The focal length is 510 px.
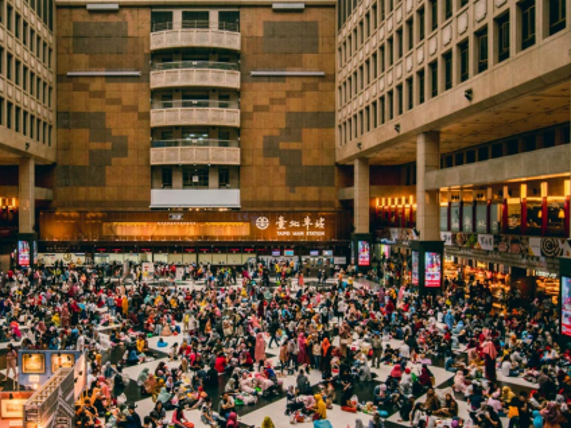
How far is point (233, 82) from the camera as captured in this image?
4422cm

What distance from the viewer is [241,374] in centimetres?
1552

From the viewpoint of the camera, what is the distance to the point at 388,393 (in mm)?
14858

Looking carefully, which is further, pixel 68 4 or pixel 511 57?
pixel 68 4

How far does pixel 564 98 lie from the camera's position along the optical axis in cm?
2239

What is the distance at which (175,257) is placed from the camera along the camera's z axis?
142 ft

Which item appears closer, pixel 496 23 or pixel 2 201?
pixel 496 23

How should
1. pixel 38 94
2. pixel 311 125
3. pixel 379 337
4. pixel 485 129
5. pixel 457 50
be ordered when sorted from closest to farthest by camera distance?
1. pixel 379 337
2. pixel 457 50
3. pixel 485 129
4. pixel 38 94
5. pixel 311 125

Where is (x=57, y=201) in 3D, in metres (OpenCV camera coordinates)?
(-20.32, -1.14, 42.54)

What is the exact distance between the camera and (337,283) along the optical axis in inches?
1390

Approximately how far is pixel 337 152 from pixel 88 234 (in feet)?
75.4

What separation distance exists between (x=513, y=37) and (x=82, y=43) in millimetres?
35505

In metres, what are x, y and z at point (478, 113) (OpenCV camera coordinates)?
(8.66, -4.59, 25.34)

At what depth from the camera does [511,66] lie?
21.0m

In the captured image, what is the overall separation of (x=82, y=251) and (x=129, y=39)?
19.1 m

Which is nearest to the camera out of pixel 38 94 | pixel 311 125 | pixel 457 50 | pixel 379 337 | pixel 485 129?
pixel 379 337

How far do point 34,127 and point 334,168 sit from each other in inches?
1005

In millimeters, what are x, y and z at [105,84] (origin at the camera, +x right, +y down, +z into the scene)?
(-16060, -11500, 43456)

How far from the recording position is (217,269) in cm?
4082

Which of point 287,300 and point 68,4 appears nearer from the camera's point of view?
point 287,300

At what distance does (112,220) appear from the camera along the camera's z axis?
4298 centimetres

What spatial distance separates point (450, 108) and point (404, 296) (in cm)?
1008

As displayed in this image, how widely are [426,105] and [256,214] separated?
20.2 metres
